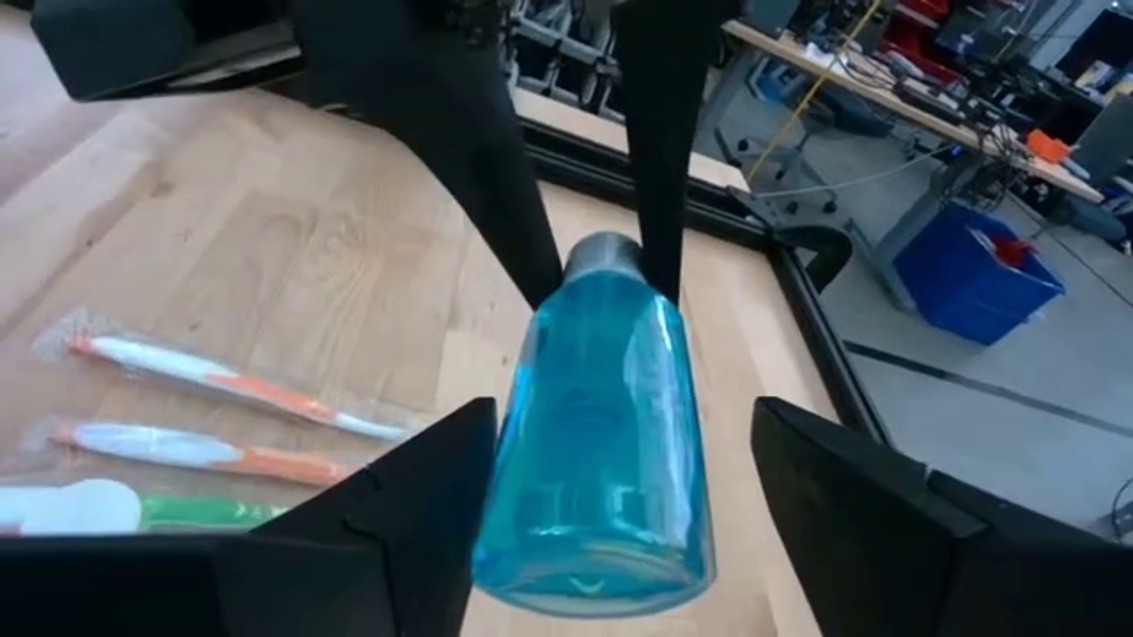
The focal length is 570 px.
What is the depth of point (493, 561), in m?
0.081
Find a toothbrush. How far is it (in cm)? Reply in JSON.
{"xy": [135, 354], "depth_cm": 25.6}
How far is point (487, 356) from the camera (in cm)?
34.6
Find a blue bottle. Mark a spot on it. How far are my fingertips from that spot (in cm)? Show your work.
Where the fingertips would meet: at (624, 419), depth ≈ 10.9 cm
Blue bottle: at (592, 549), depth ≈ 7.8 cm
Forward = object depth − fingertip depth = 7.8 − 10.9 = -3.1 cm
Right of the fingertips ≈ -0.7 cm
Down from the fingertips ≈ 1.2 cm
Total distance = √(forward² + right² + down²) = √((-3.1)² + (-0.7)² + 1.2²) = 3.4 cm
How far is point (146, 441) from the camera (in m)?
0.234
